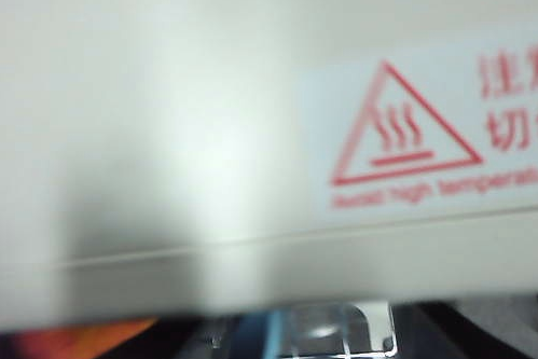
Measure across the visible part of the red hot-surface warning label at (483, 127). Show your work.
True size ≈ 2.5 cm
Opposite edges: (473, 38), (493, 210)
Size in pixels = √((493 − 473)² + (210 − 38)²) = 173 px
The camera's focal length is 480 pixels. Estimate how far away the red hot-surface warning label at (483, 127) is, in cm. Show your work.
Depth = focal length × true size ÷ size in pixels = 480 × 2.5 ÷ 173 = 6.9 cm
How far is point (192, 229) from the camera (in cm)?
8.1
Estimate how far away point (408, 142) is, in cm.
7.2
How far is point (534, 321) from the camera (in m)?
0.262
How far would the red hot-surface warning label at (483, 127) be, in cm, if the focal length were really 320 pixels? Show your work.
Depth = focal length × true size ÷ size in pixels = 320 × 2.5 ÷ 173 = 4.6 cm
